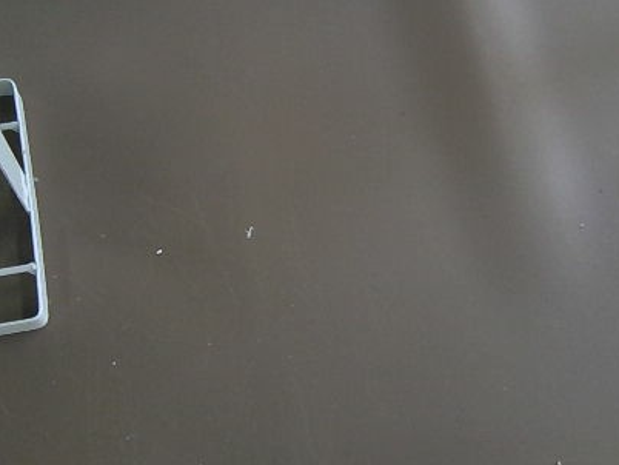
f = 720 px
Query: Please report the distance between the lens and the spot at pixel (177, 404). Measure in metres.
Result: 0.344 metres
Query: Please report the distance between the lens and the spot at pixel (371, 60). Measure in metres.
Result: 0.429 metres
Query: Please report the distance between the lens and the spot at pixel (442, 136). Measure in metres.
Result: 0.417 metres
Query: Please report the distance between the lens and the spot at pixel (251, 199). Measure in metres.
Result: 0.387 metres
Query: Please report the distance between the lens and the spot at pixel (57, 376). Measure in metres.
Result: 0.341 metres
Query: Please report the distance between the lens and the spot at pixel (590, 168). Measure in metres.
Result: 0.424 metres
